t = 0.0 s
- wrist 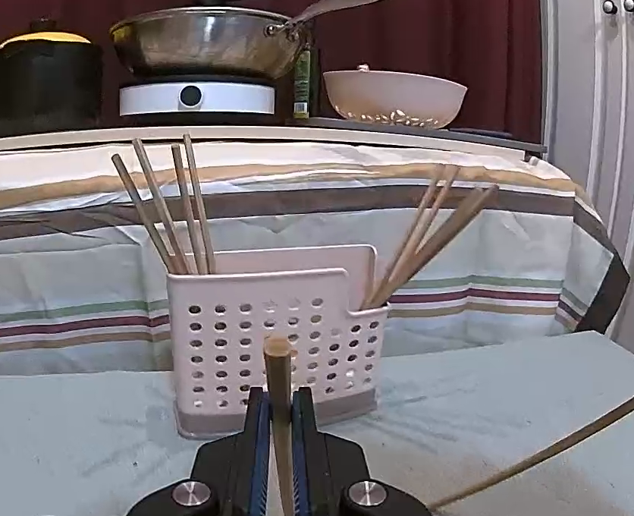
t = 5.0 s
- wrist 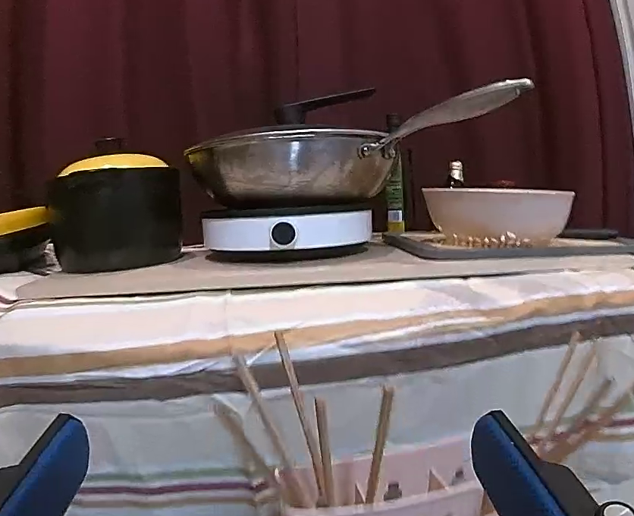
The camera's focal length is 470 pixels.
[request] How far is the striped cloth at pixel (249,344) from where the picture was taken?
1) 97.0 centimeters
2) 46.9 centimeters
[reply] 2) 46.9 centimeters
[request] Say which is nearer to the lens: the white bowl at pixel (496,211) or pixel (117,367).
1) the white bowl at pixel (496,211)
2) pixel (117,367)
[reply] 2) pixel (117,367)
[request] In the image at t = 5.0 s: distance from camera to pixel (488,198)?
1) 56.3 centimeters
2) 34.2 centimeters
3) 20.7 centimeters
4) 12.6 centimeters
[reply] 1) 56.3 centimeters
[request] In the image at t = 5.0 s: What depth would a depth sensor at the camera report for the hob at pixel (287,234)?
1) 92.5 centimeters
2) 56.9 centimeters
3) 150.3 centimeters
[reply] 2) 56.9 centimeters
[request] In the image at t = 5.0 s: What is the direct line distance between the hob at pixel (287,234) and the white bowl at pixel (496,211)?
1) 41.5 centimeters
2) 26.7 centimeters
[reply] 2) 26.7 centimeters
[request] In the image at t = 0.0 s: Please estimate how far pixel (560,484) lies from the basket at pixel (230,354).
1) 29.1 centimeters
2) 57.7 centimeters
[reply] 1) 29.1 centimeters
